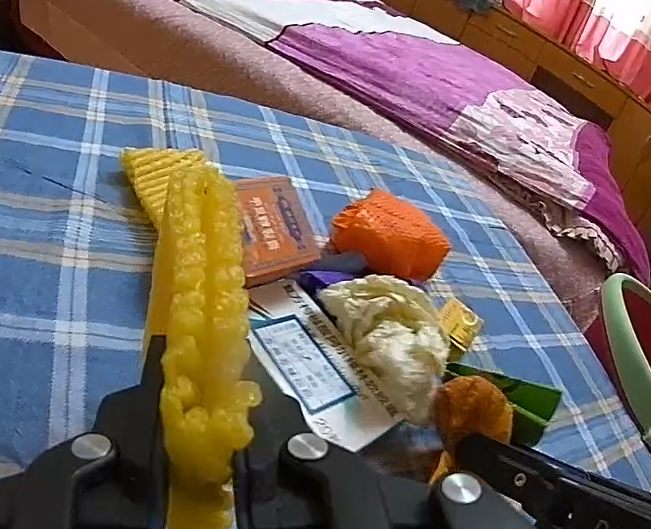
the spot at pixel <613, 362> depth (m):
0.361
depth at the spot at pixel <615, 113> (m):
2.611
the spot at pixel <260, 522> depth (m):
0.067
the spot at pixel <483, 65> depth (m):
1.861
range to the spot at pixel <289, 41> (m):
0.997
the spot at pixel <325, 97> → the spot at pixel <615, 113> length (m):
2.570
